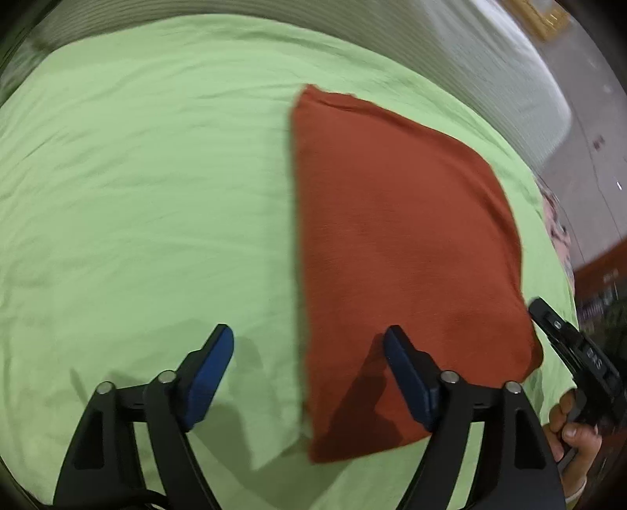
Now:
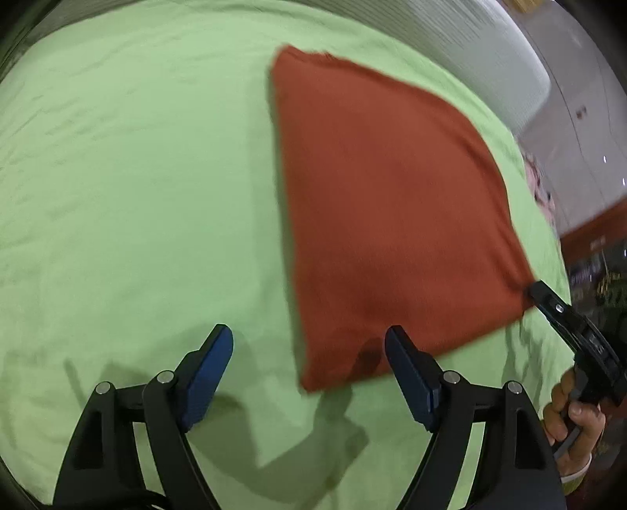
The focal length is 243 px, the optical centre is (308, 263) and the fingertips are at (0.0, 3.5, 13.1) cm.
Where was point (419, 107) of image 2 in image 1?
[440, 153]
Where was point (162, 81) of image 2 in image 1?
[181, 119]
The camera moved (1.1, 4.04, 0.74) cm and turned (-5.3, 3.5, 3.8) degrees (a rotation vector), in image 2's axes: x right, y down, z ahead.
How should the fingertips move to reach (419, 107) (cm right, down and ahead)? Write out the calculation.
Same point in image 1: (440, 153)
Lens distortion: too large to triangulate
Depth ≈ 21.8 cm
Right of the camera ≈ 13.0 cm
Down from the camera ≈ -18.2 cm
Offset = (right, down, depth) − fingertips = (13.0, -18.2, 21.8) − (0.0, 3.5, 13.1) = (13.0, -21.7, 8.7) cm
Would closing now pinch that exact spot? no
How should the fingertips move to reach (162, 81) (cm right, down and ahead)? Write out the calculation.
Same point in image 1: (181, 119)
Lens distortion: too large to triangulate
Depth ≈ 14.7 cm
Right of the camera ≈ -13.7 cm
Down from the camera ≈ -17.1 cm
Offset = (right, down, depth) − fingertips = (-13.7, -17.1, 14.7) − (0.0, 3.5, 13.1) = (-13.7, -20.6, 1.6) cm
Would closing now pinch that exact spot? no
